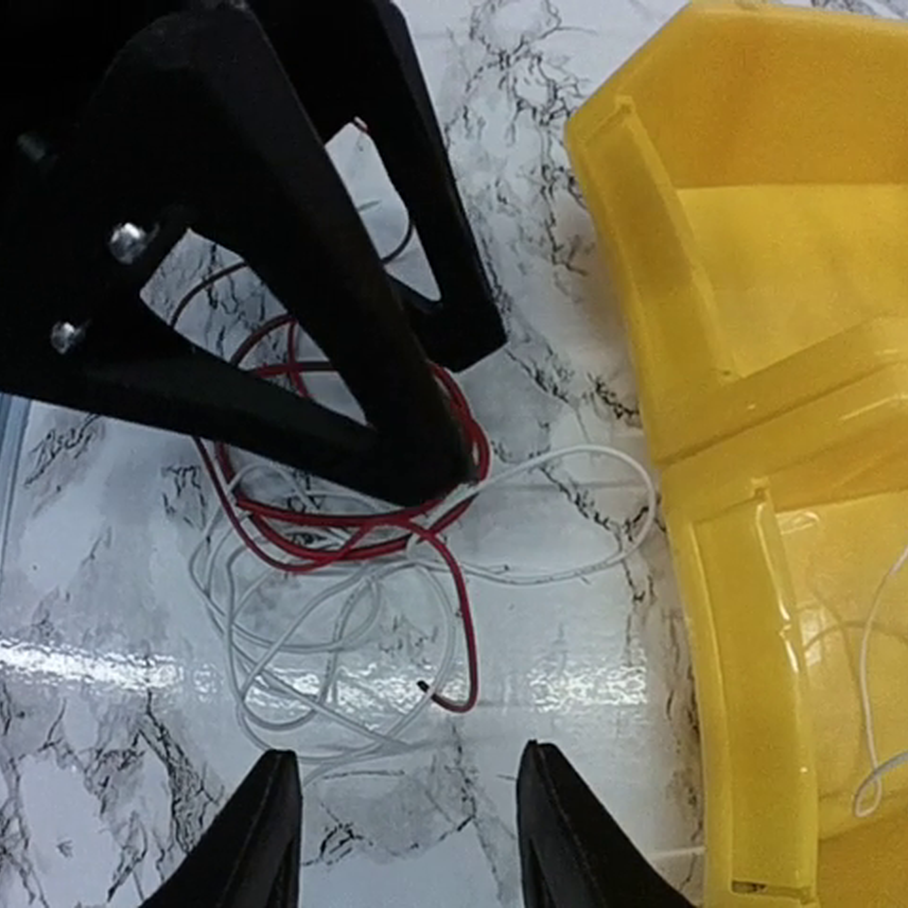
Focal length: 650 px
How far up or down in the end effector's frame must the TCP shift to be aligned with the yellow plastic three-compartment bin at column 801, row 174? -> up: 0.093 meters
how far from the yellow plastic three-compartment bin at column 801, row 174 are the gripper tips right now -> 0.238 meters
